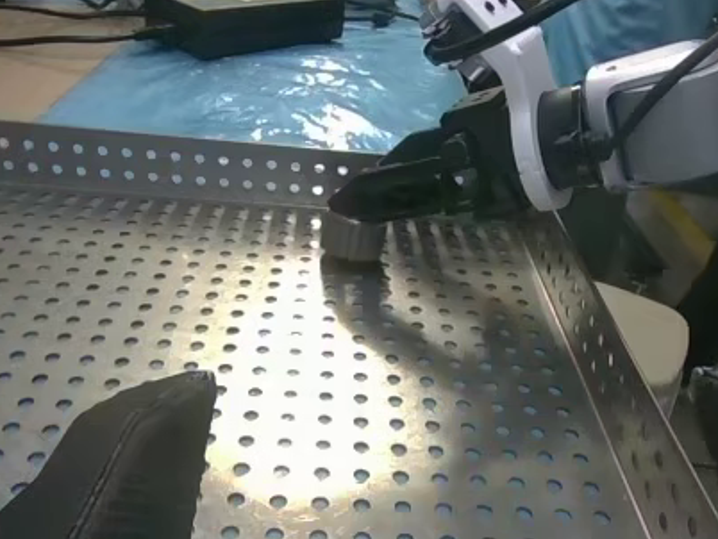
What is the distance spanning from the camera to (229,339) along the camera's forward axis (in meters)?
0.324

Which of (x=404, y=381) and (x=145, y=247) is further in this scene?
(x=145, y=247)

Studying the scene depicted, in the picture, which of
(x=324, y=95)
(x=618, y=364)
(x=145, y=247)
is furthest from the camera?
(x=324, y=95)

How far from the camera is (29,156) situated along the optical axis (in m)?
0.446

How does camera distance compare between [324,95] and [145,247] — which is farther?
[324,95]

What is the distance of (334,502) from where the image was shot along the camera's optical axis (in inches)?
9.53

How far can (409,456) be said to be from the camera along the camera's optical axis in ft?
0.870

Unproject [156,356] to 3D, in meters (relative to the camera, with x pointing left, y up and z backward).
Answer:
(0.089, -0.039, -0.310)

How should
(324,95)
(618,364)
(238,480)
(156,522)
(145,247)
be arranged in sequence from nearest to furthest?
(156,522), (238,480), (618,364), (145,247), (324,95)

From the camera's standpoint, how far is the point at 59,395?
0.929 feet

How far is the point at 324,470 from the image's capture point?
0.843ft

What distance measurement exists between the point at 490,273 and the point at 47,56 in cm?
50.3

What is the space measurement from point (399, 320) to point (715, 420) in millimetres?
257

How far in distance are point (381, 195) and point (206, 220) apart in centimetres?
11.1

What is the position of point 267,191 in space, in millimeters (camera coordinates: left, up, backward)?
(58, 48, -451)

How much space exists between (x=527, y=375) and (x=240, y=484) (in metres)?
0.141

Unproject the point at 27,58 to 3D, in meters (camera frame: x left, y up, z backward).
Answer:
(0.304, 0.194, -0.671)

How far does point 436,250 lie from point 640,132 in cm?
14.0

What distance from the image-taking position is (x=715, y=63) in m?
0.288

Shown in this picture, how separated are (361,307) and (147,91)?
0.361 meters

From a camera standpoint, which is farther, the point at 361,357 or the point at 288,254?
the point at 288,254

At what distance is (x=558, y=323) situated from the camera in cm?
35.9

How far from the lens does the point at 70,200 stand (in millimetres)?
437
